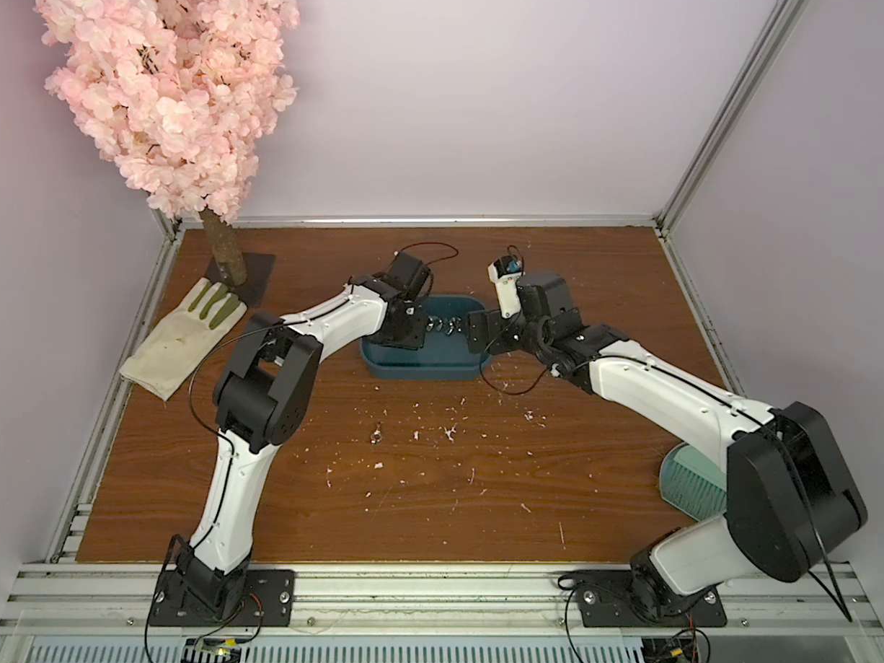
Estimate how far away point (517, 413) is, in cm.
93.3
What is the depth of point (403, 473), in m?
0.868
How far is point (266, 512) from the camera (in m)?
0.833
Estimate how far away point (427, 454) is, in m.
0.886
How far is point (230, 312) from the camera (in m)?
1.071
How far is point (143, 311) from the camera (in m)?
1.143
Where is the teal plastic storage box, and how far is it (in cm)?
(444, 316), 104.5 cm
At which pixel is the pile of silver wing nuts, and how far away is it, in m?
(446, 325), 1.043 m
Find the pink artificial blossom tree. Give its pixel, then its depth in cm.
(170, 67), 68.4 cm
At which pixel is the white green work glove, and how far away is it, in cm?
(193, 330), 104.7 cm
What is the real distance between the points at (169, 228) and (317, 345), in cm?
83.2
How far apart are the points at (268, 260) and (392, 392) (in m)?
0.427
